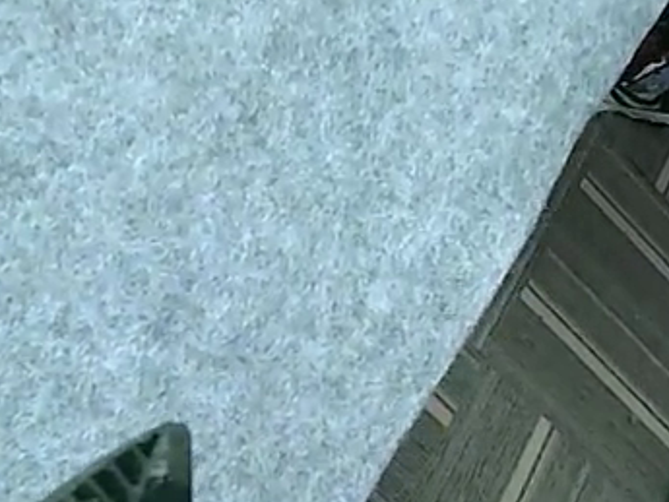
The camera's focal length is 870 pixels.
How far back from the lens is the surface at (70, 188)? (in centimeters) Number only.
19.7
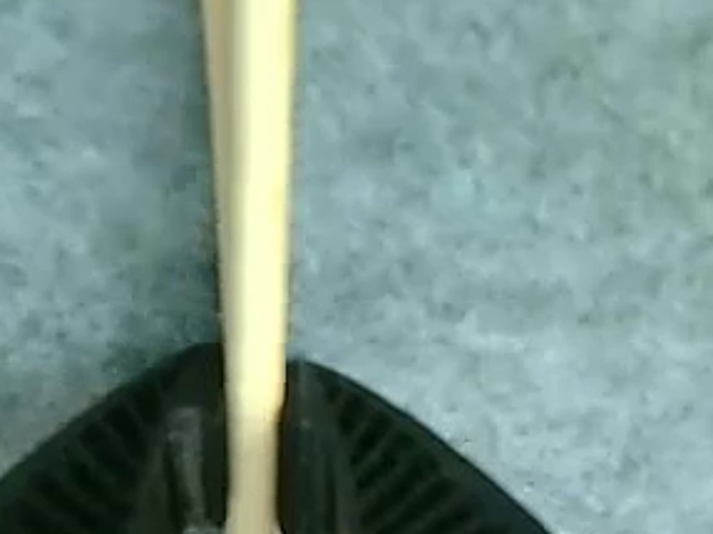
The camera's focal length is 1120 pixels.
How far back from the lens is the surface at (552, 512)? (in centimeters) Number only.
14.7
